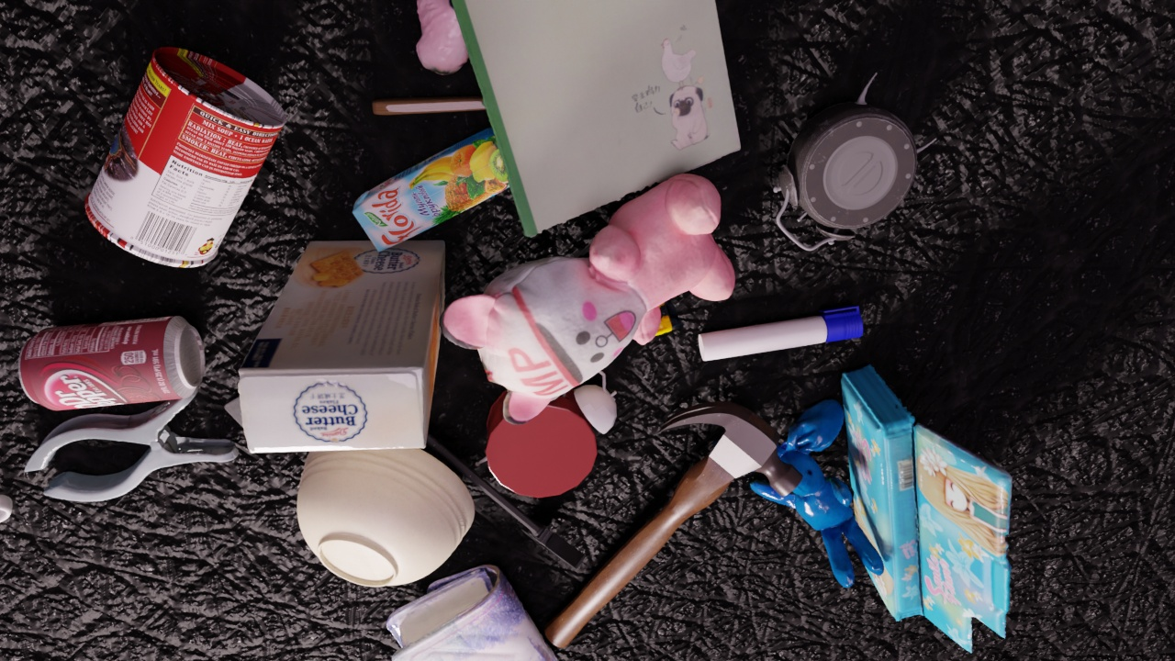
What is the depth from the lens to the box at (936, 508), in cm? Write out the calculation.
Edges: (872, 368), (896, 619)
Physical size parallel to the image plane ≈ 21.4 cm
Size in pixels = √((896 - 872)² + (619 - 368)²) = 252 px
Focal length ≈ 840 px
Distance from the camera = focal length · physical size / size in pixels = 840 · 21.4 / 252 = 71.3 cm
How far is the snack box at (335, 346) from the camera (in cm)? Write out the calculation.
Edges: (238, 369), (437, 367)
Physical size parallel to the image plane ≈ 13.3 cm
Size in pixels = √((437 - 238)² + (369 - 367)²) = 199 px
Distance from the camera = focal length · physical size / size in pixels = 840 · 13.3 / 199 = 56.1 cm
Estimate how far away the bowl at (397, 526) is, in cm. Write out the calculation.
Edges: (296, 512), (475, 512)
Physical size parallel to the image plane ≈ 14.8 cm
Size in pixels = 475 - 296 = 179 px
Distance from the camera = focal length · physical size / size in pixels = 840 · 14.8 / 179 = 69.5 cm
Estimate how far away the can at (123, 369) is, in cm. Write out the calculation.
Edges: (18, 372), (204, 355)
Physical size parallel to the image plane ≈ 14.2 cm
Size in pixels = √((204 - 18)² + (372 - 355)²) = 187 px
Distance from the camera = focal length · physical size / size in pixels = 840 · 14.2 / 187 = 63.8 cm
